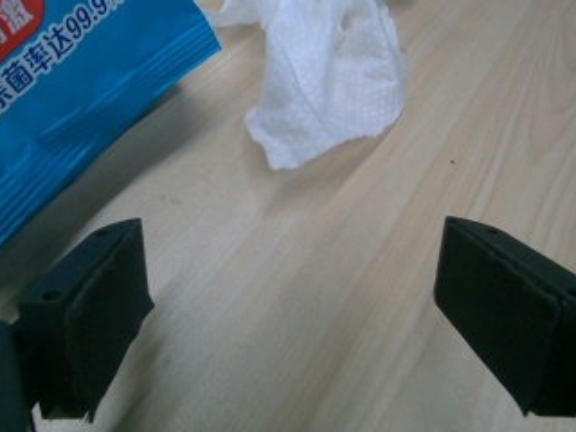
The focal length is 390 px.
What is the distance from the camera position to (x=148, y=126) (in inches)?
5.84

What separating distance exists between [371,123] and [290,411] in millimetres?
122

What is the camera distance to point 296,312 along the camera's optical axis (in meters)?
0.122

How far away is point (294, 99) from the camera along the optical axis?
5.71 inches

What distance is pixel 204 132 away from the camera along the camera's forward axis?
0.501ft

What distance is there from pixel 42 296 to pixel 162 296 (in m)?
0.056

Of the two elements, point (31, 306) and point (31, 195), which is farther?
point (31, 195)

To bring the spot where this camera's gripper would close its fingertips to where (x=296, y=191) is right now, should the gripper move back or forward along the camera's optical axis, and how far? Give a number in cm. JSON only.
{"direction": "forward", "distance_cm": 3.3}

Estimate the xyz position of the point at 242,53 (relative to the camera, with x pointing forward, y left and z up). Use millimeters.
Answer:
(183, 22, 77)

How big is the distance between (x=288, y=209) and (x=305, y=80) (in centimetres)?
5.9

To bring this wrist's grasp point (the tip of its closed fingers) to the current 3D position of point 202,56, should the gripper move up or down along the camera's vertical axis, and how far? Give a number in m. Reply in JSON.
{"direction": "up", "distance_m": 0.061}

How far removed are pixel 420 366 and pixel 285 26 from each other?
0.142 m

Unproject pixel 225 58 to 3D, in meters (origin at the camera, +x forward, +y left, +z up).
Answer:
(0.179, 0.029, 0.073)

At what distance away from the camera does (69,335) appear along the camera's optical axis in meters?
0.060

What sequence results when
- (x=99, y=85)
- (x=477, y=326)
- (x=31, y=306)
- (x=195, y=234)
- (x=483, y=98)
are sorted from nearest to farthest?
(x=31, y=306), (x=477, y=326), (x=99, y=85), (x=195, y=234), (x=483, y=98)

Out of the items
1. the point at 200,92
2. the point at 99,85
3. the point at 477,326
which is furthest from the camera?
the point at 200,92

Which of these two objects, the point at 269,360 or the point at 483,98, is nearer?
the point at 269,360

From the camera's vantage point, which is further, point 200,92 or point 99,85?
point 200,92

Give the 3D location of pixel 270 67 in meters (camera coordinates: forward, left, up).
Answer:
(0.150, 0.007, 0.057)

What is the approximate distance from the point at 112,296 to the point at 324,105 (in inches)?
5.00

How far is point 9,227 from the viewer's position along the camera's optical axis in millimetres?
96

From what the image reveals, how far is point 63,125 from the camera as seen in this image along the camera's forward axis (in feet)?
0.346

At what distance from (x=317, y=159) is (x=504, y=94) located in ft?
0.380

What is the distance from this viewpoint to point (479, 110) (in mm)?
195

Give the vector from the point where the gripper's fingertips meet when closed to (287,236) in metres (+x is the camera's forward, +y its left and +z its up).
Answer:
(0.022, 0.000, 0.000)

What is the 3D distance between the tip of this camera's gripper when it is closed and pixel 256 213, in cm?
2.8

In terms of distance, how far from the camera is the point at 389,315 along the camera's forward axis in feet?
0.422
